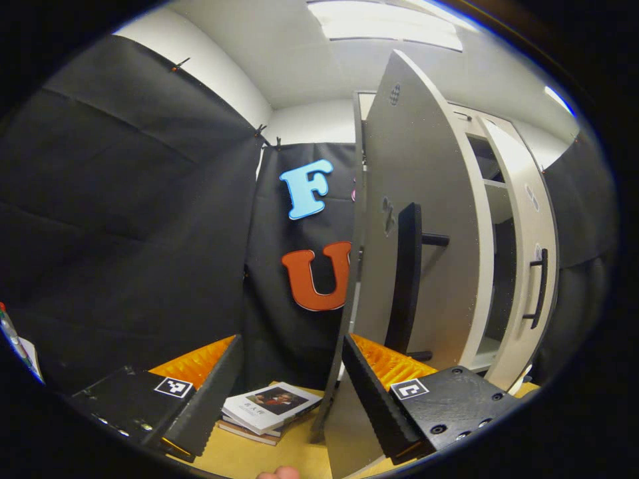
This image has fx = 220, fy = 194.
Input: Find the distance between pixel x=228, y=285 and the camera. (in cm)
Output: 87.8 cm
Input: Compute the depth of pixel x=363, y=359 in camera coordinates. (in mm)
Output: 105 mm
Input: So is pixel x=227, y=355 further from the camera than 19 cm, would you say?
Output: no
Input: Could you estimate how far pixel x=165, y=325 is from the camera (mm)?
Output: 544 mm
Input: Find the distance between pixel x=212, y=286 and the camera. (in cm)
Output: 77.6 cm
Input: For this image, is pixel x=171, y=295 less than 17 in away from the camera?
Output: no
